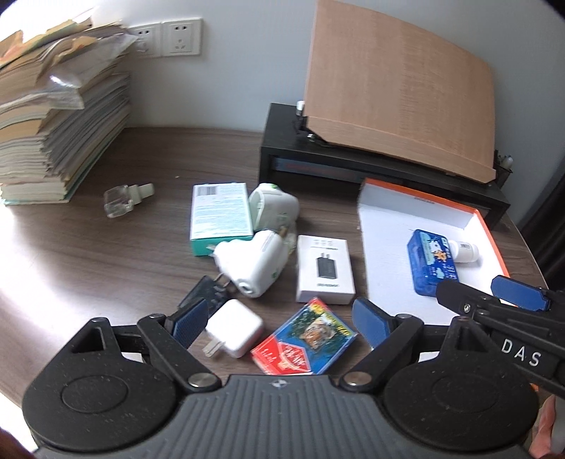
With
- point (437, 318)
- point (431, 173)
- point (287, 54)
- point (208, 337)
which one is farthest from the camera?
point (287, 54)

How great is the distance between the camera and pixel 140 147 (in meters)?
0.450

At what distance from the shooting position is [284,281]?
291mm

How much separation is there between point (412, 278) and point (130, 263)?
1.164ft

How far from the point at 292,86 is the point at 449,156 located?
1.063ft

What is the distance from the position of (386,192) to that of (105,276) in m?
0.406

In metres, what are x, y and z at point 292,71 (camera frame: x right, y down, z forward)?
(0.022, -0.331, 0.439)

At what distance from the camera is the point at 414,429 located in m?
0.039

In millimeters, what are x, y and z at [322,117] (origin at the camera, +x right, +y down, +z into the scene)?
(61, -183, 358)

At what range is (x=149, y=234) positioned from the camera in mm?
310

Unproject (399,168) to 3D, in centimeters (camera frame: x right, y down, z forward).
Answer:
(17.5, -10.8, 35.6)

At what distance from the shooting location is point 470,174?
370mm

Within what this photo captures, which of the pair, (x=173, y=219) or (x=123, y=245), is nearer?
(x=123, y=245)

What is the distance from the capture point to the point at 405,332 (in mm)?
84

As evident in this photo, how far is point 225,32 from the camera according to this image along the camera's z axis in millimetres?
378

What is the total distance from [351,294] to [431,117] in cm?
33.6

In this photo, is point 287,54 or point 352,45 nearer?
point 352,45

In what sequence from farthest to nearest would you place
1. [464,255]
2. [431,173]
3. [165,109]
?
1. [165,109]
2. [431,173]
3. [464,255]

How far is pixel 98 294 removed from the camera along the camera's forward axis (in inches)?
9.57

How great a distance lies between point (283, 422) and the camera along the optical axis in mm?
46

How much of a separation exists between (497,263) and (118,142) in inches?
29.11

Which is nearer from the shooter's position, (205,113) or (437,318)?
(437,318)

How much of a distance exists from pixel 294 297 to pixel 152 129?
49.1 cm
